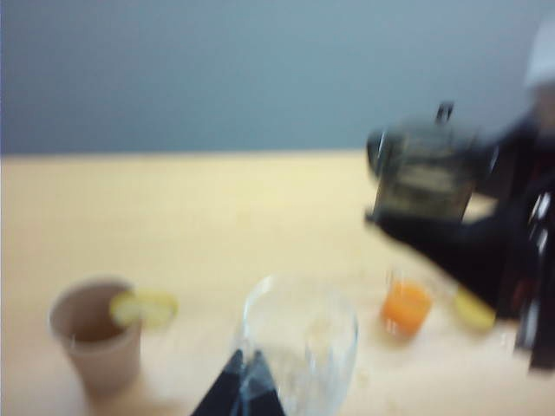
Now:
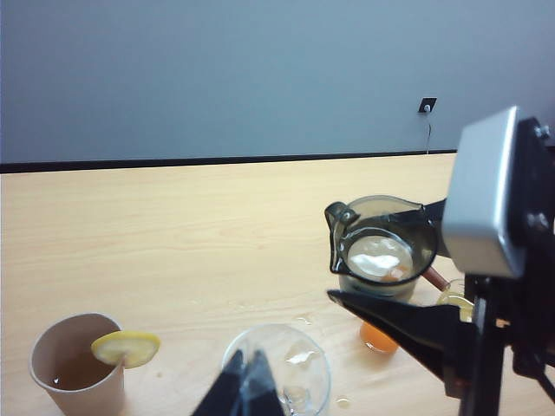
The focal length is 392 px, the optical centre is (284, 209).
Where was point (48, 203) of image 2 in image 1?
[69, 178]
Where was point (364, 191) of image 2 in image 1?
hidden
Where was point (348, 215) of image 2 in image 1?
moved
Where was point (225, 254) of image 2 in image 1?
[242, 233]
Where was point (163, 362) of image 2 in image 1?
[179, 333]
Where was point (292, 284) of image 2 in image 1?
[310, 264]
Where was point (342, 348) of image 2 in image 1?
[361, 328]
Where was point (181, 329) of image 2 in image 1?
[198, 303]
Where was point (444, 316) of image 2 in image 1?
moved
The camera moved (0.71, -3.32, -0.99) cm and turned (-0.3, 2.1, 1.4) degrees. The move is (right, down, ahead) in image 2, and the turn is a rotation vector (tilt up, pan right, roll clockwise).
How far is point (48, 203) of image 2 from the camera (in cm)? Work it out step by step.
In image 1: (69, 178)
Lens distortion: small
Corrected for the turn = (69, 178) rotated by (0.3, -2.1, -1.4) degrees = (49, 181)
Disparity in y = 181 - 203 = -22 px
Pixels from centre = 181 - 209 = -28 px
Depth = (focal length · move down - pixels from centre · move ahead) / disparity = (392 · (-3.32) - (-28) · (-0.99)) / (-22) = (-1301.44 - 27.72) / (-22) = -1329.16 / (-22) = 60.4 cm
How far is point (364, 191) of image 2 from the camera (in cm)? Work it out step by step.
In image 1: hidden, so can't triangulate
Depth by eye ≈ 75.1 cm
